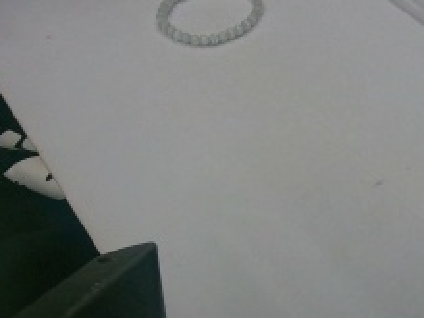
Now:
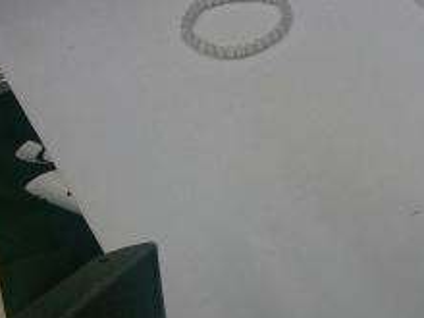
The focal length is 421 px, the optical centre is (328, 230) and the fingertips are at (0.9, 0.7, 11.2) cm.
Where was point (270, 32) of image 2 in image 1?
[242, 22]
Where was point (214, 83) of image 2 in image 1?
[189, 69]
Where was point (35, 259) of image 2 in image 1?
[15, 239]
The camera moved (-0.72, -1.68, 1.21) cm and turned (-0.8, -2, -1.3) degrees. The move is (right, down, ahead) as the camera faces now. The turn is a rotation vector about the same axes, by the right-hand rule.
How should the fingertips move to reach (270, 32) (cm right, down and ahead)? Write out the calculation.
Match in image 1: (242, 22)
Lens distortion: small
Corrected for the turn = (242, 22) rotated by (0.8, 2, 1.3) degrees = (261, 14)
Parallax in y = 14 - 32 = -18 px
Pixels from centre = 14 - 230 = -216 px
Depth = (focal length · move down - pixels from centre · move ahead) / parallax = (421 · (-1.68) - (-216) · 1.21) / (-18) = (-707.28 - (-261.36)) / (-18) = -445.92 / (-18) = 24.8 cm
Right of the camera ≈ -3.5 cm
Down from the camera ≈ -11.8 cm
Offset = (right, down, depth) - fingertips = (-3.5, -11.8, 24.8) - (0.9, 0.7, 11.2) = (-4.4, -12.5, 13.6) cm
If I closed now, would that point be between the fingertips? no
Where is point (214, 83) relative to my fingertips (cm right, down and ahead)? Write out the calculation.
Match in image 1: (189, 69)
Lens distortion: small
Corrected for the turn = (189, 69) rotated by (0.8, 2, 1.3) degrees = (208, 61)
Parallax in y = 61 - 83 = -22 px
Pixels from centre = 61 - 230 = -169 px
Depth = (focal length · move down - pixels from centre · move ahead) / parallax = (421 · (-1.68) - (-169) · 1.21) / (-22) = (-707.28 - (-204.49)) / (-22) = -502.79 / (-22) = 22.9 cm
Right of the camera = (x - centre x) · depth / focal length = (214 - 328) · 22.9 / 421 = -6.2 cm
Down from the camera = (y - centre y) · depth / focal length = (83 - 230) · 22.9 / 421 = -8.0 cm
Offset = (right, down, depth) - fingertips = (-6.2, -8.0, 22.9) - (0.9, 0.7, 11.2) = (-7.1, -8.7, 11.7) cm
If I closed now, would that point be between the fingertips? no
